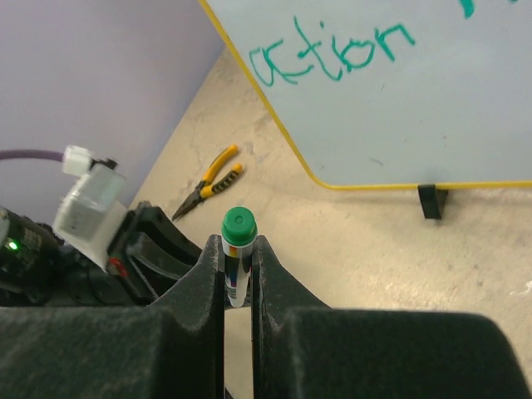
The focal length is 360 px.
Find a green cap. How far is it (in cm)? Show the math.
Location: (238, 224)
Edge pixels: (222, 226), (256, 226)
Apparent size = 256 - 222 = 34 px
Real size ≈ 1.1 cm
Depth = focal length · real size / apparent size = 360 · 1.1 / 34 = 11.6 cm
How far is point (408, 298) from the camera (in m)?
0.290
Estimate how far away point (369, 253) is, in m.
0.331
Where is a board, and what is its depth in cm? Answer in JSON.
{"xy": [424, 91], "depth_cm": 23.8}
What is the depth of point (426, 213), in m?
0.293
